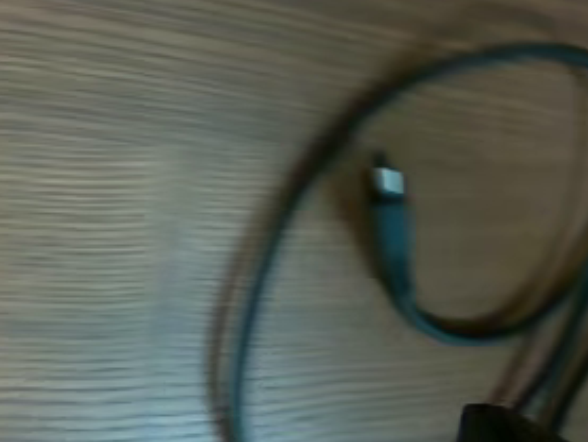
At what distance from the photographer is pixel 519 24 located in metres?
0.26

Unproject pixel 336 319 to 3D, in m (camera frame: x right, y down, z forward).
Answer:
(0.013, 0.032, 0.239)

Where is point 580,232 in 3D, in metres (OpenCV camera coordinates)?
(0.110, 0.004, 0.303)

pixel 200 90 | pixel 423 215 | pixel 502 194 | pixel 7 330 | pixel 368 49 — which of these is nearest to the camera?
pixel 7 330

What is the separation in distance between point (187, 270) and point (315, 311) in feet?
0.16

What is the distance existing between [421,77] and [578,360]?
14.7 cm

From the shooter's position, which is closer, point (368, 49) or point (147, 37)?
point (147, 37)

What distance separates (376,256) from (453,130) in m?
0.05

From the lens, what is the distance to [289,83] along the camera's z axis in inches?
8.35

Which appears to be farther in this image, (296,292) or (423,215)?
(423,215)

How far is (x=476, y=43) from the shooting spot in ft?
0.83

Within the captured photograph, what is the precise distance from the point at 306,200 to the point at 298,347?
0.05m

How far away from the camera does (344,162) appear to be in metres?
0.23

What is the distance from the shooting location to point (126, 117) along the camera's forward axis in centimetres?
18.4

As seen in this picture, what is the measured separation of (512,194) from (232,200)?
4.69 inches

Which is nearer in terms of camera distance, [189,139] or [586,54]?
[189,139]

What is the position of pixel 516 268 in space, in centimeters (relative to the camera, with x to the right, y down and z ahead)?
(8.1, 1.7, 28.5)

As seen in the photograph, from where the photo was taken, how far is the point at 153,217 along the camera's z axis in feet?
0.64

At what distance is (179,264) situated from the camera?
7.92 inches

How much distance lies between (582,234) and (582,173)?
25mm

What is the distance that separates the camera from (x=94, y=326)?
18.9 cm

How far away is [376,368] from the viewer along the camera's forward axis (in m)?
0.25

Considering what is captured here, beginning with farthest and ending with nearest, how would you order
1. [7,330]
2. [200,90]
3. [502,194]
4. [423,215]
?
1. [502,194]
2. [423,215]
3. [200,90]
4. [7,330]
